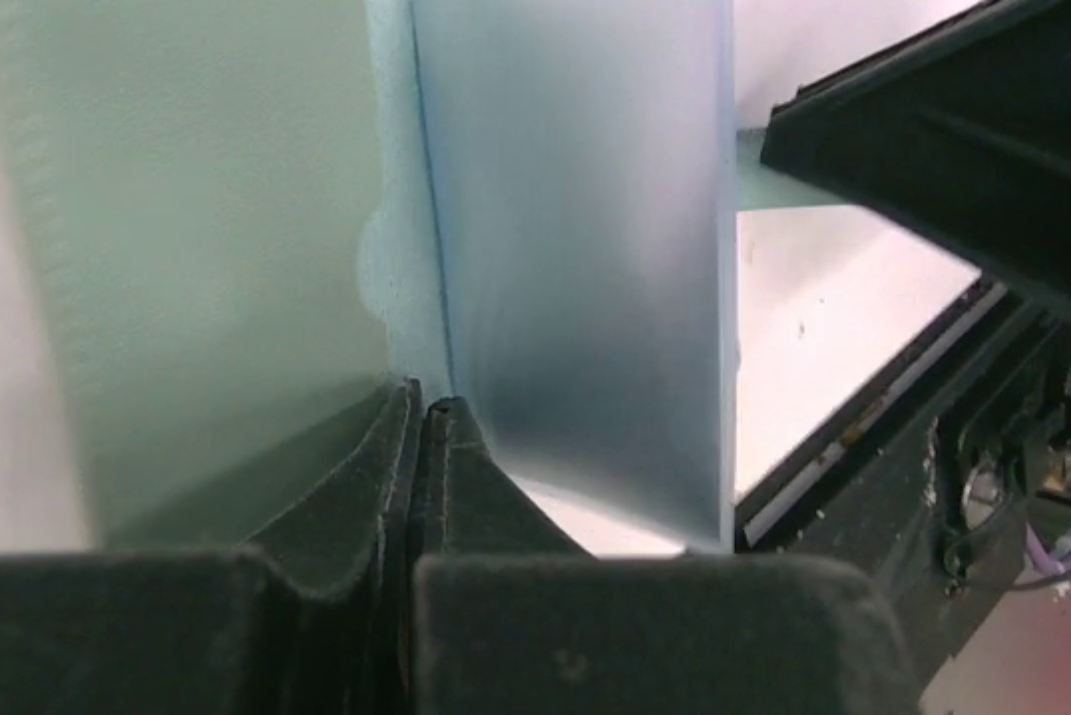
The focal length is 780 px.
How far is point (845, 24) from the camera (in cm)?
22.3
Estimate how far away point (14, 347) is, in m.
0.119
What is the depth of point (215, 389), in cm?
12.4
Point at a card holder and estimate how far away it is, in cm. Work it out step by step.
Position in the image: (251, 251)
Edges: (22, 223), (731, 223)
Size in pixels = 731 - 22 = 709 px
Actual size ≈ 10.6 cm
Distance from the camera = focal length × actual size / size in pixels = 780 × 10.6 / 709 = 11.7 cm
